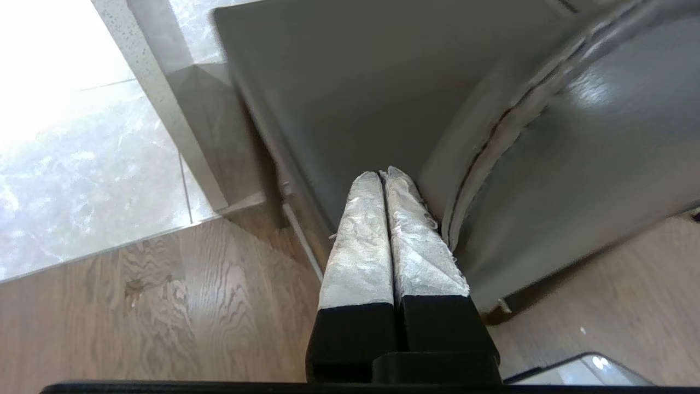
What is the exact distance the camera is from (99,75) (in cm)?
117.0

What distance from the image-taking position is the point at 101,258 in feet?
2.788

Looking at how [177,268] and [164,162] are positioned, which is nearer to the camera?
[177,268]

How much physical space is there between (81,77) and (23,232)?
22.63 inches

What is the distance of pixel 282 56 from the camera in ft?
1.267

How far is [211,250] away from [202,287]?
93mm

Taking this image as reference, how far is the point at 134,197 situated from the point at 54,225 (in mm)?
194

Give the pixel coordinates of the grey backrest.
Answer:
(601, 164)

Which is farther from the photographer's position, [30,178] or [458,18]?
[30,178]

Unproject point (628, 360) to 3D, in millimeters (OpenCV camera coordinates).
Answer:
(647, 370, 821)

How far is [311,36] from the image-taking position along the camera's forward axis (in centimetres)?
40.1

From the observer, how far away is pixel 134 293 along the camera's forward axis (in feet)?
2.670

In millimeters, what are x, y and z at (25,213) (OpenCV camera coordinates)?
(-831, 29, 895)

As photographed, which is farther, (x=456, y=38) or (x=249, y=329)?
(x=249, y=329)

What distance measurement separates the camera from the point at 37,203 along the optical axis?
913 mm

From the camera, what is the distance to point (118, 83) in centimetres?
115.4

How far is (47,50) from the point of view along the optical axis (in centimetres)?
122.0

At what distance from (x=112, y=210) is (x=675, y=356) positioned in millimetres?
1429
